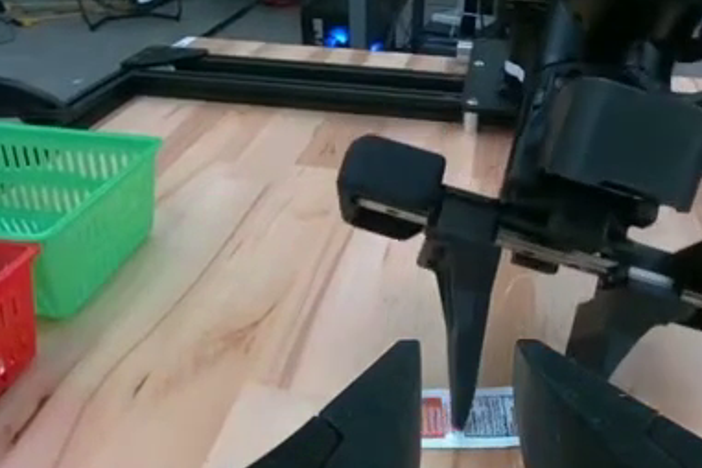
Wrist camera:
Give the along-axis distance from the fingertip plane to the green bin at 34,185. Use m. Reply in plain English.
0.260 m along the approach axis.

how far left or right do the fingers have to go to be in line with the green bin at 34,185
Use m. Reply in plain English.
0.245 m left to line up with the green bin at 34,185.

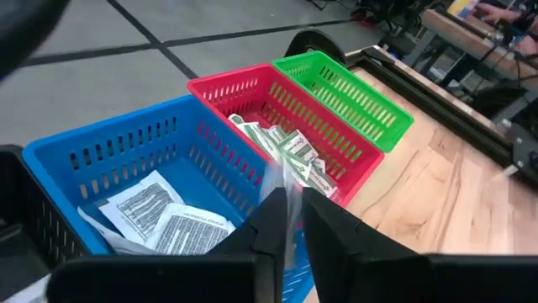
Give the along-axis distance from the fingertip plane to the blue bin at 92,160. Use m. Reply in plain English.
0.062 m along the approach axis.

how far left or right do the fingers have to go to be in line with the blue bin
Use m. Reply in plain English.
0.123 m left to line up with the blue bin.

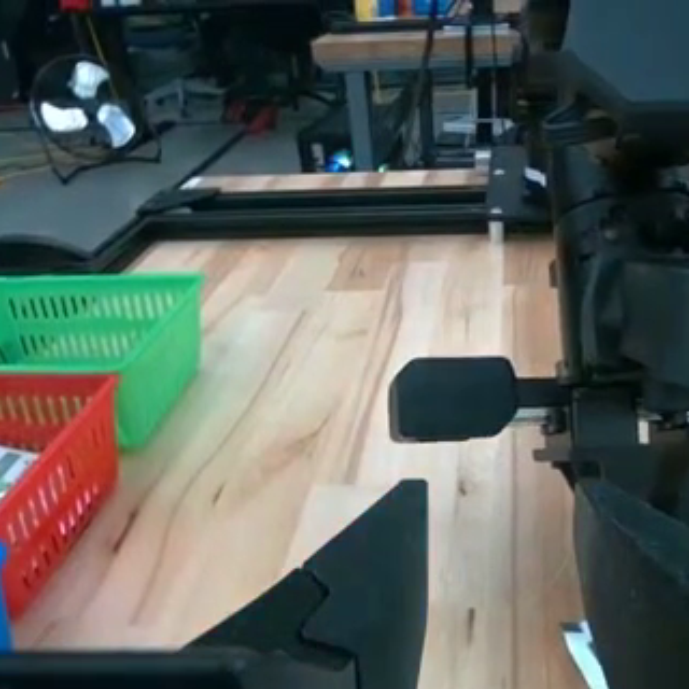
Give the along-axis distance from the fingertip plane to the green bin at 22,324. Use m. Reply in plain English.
0.332 m along the approach axis.

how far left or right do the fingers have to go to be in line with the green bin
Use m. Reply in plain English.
0.278 m left to line up with the green bin.

